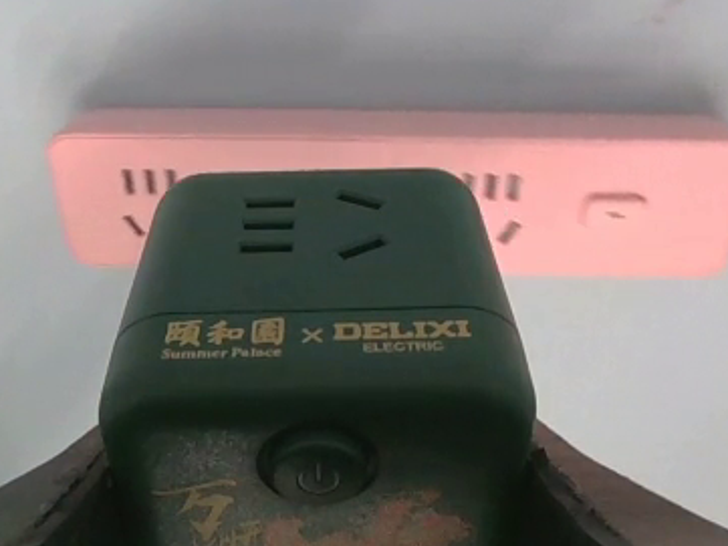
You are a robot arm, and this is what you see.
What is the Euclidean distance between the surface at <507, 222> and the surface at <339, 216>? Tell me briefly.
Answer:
approx 12cm
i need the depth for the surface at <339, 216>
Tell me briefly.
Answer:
13cm, roughly.
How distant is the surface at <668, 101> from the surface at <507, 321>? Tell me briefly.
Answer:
Around 16cm.
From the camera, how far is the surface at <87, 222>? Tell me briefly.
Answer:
That's 23cm.
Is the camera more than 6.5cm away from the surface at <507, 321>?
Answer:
Yes.
